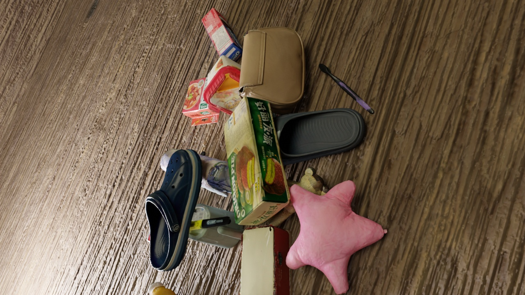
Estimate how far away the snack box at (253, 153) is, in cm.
75.6
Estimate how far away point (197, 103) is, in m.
1.037
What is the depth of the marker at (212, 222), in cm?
75.6
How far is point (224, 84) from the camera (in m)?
0.904
